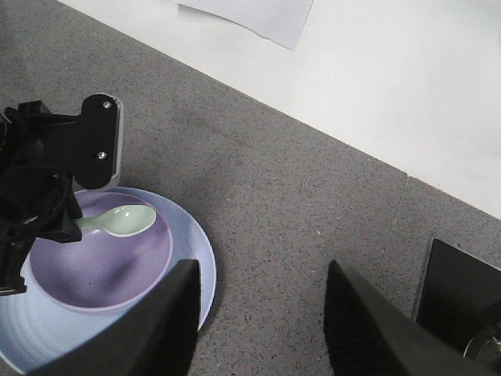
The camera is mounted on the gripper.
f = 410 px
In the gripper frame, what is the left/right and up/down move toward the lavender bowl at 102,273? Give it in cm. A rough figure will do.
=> 17 to the left; 18 down
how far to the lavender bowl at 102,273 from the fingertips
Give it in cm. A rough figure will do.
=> 38
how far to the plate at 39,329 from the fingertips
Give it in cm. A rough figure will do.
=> 37
